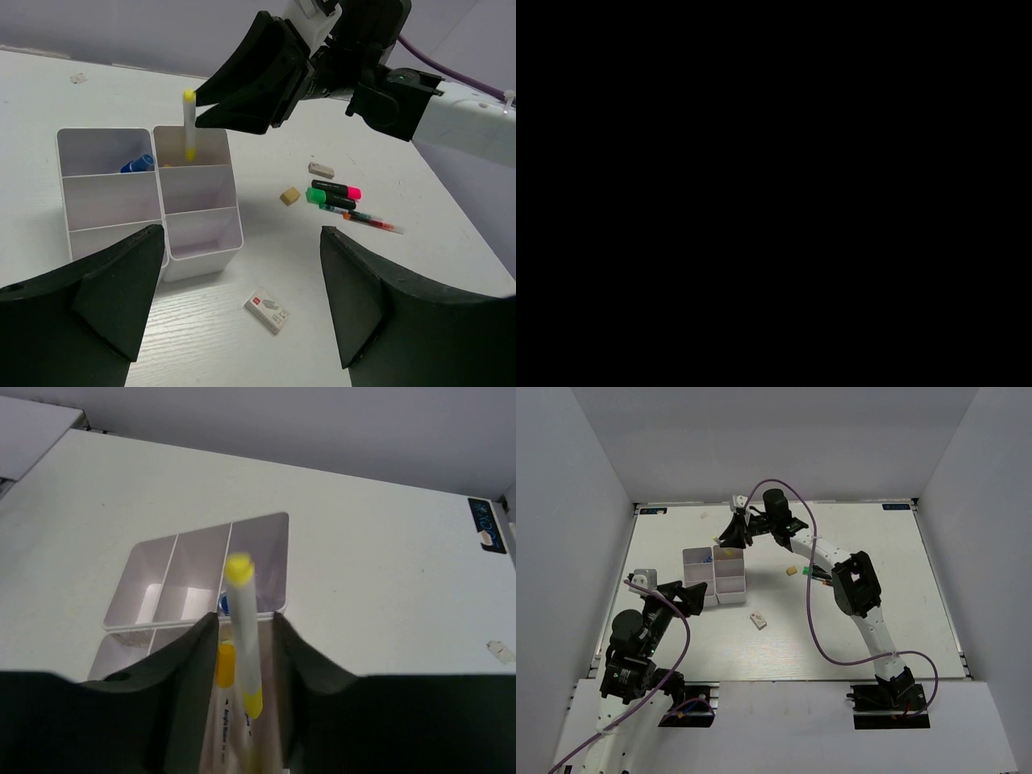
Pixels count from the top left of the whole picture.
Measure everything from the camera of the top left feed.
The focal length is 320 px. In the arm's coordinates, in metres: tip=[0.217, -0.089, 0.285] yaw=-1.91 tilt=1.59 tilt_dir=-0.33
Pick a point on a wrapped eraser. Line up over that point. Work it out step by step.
Wrapped eraser: pixel (266, 309)
Spot straight below the gripper: (150, 363)
Offset right in the image ≈ 0.132 m
Offset up in the image ≈ 0.071 m
Image right, in the arm's axes = (cos(yaw), sin(yaw)) = (cos(-1.91), sin(-1.91)) = (-0.333, -0.943)
Image up, in the arm's axes = (-sin(yaw), cos(yaw)) = (0.943, -0.333)
Move = offset right × image right + offset up × image up = 0.132 × (-0.333, -0.943) + 0.071 × (0.943, -0.333) = (0.023, -0.148) m
New position = tip + move = (0.217, -0.089) + (0.023, -0.148) = (0.240, -0.237) m
Length of the move = √(0.023² + (-0.148)²) = 0.150 m
Lined up before moving (within 0.02 m)? 0.150 ≥ 0.02, so no
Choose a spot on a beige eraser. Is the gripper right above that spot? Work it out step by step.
Beige eraser: pixel (289, 196)
Spot straight below the gripper: (150, 363)
Offset right in the image ≈ 0.182 m
Offset up in the image ≈ 0.281 m
Image right, in the arm's axes = (cos(yaw), sin(yaw)) = (cos(-1.91), sin(-1.91)) = (-0.333, -0.943)
Image up, in the arm's axes = (-sin(yaw), cos(yaw)) = (0.943, -0.333)
Move = offset right × image right + offset up × image up = 0.182 × (-0.333, -0.943) + 0.281 × (0.943, -0.333) = (0.204, -0.265) m
New position = tip + move = (0.217, -0.089) + (0.204, -0.265) = (0.421, -0.354) m
Length of the move = √(0.204² + (-0.265)²) = 0.334 m
Lined up (within 0.02 m)? 0.334 ≥ 0.02, so no
